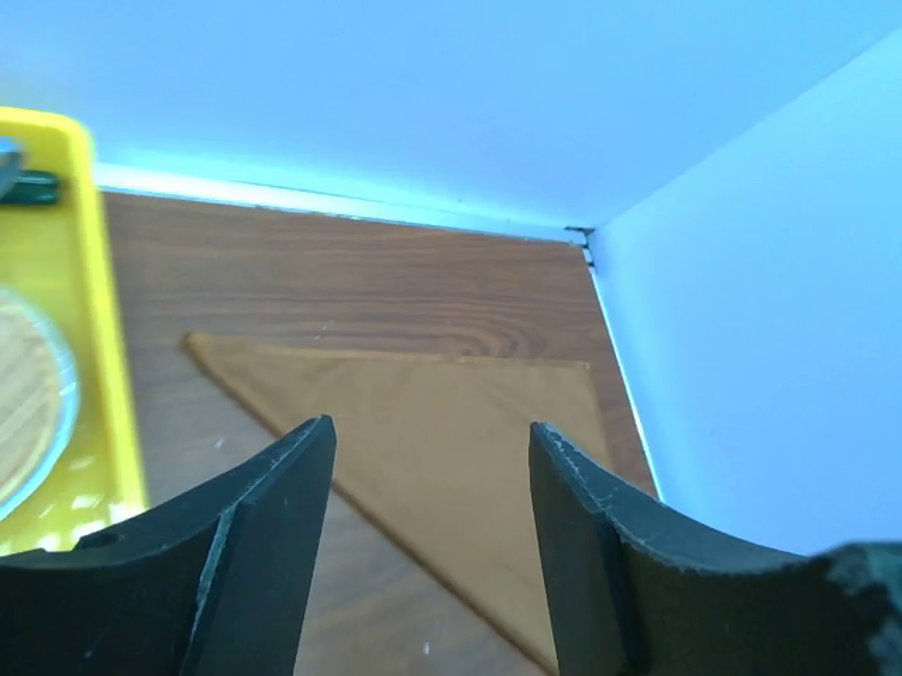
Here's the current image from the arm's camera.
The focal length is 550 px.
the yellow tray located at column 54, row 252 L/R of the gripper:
Left
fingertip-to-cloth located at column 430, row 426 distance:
39.5 centimetres
